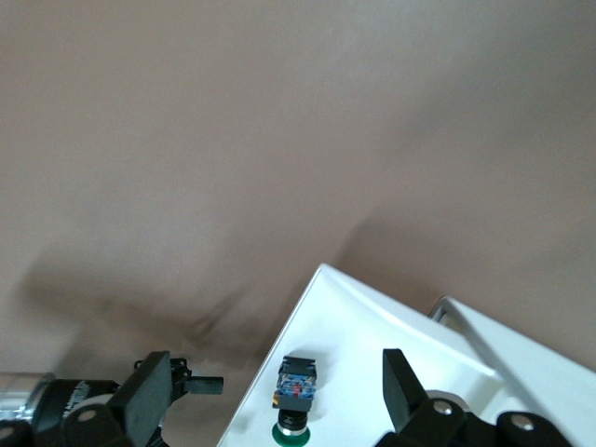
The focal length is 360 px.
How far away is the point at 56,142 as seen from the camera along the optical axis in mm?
406

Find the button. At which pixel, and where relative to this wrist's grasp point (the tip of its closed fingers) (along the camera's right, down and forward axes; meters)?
(296, 396), offset (0.007, 0.099, 0.169)

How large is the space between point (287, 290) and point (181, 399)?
215 millimetres

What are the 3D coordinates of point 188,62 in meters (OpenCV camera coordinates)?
(-0.118, -0.171, 0.378)

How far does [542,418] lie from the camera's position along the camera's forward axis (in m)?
0.10

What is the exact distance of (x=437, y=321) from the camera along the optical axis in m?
0.41

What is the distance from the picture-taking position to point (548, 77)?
36.2 centimetres

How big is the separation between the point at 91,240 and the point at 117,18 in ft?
0.82

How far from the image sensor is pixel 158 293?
0.44 meters

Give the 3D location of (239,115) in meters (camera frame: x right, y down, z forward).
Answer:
(-0.065, -0.118, 0.388)

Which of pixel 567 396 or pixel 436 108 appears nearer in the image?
pixel 567 396

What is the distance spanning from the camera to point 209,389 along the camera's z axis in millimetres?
397

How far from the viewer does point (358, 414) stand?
14.57 inches

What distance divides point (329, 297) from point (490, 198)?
211 mm

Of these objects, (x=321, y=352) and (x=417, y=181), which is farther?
(x=417, y=181)

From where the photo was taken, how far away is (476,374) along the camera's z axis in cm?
33.9

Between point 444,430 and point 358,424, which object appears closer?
point 444,430

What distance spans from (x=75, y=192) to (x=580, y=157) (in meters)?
0.56
